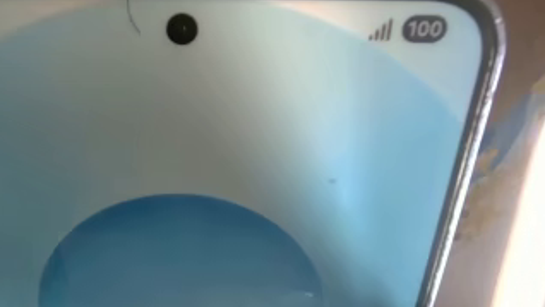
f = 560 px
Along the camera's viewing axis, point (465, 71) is 6.9 centimeters out.
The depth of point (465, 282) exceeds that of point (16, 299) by 263.2 centimeters.
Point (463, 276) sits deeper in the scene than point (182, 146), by 264.5 centimeters.
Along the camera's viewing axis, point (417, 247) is 7.9 centimeters out.
